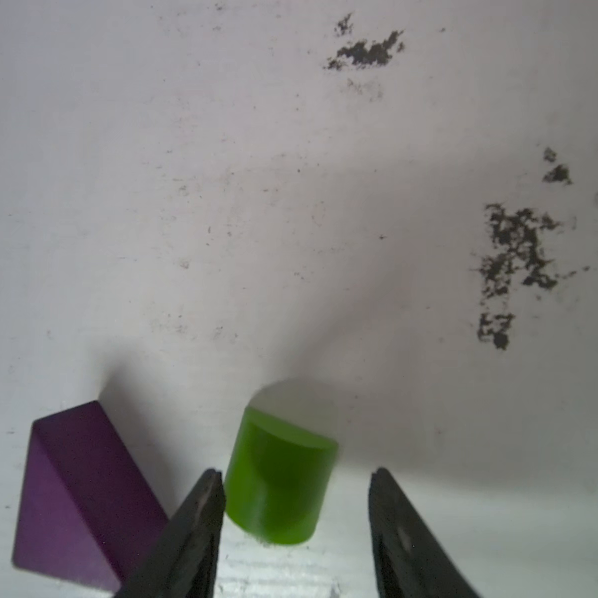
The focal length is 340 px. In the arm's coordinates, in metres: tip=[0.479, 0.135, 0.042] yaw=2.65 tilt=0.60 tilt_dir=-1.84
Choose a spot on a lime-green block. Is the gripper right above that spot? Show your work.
Lime-green block: at (278, 498)
Spot straight below the gripper: (303, 471)
Error right in the image ≈ -0.008 m
Error up in the image ≈ -0.008 m
Image right, in the arm's axes = (cos(yaw), sin(yaw)) = (cos(2.65), sin(2.65)) = (-0.882, 0.472)
Image up, in the arm's axes = (-sin(yaw), cos(yaw)) = (-0.472, -0.882)
Move = error right × image right + error up × image up = -0.008 × (-0.882, 0.472) + (-0.008) × (-0.472, -0.882) = (0.011, 0.003) m
Goal = tip + move = (0.479, 0.135) + (0.011, 0.003) = (0.490, 0.138) m
Distance to move = √(0.011² + 0.003²) = 0.011 m
Lined up (within 0.02 m)? 0.011 < 0.02, so yes
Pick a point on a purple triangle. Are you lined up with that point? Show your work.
Purple triangle: at (77, 481)
Spot straight below the gripper: (303, 471)
Error right in the image ≈ -0.070 m
Error up in the image ≈ -0.003 m
Image right, in the arm's axes = (cos(yaw), sin(yaw)) = (cos(2.65), sin(2.65)) = (-0.882, 0.472)
Image up, in the arm's axes = (-sin(yaw), cos(yaw)) = (-0.472, -0.882)
Move = error right × image right + error up × image up = -0.070 × (-0.882, 0.472) + (-0.003) × (-0.472, -0.882) = (0.063, -0.030) m
Goal = tip + move = (0.479, 0.135) + (0.063, -0.030) = (0.542, 0.105) m
Distance to move = √(0.063² + (-0.030)²) = 0.070 m
Lined up (within 0.02 m)? 0.070 ≥ 0.02, so no
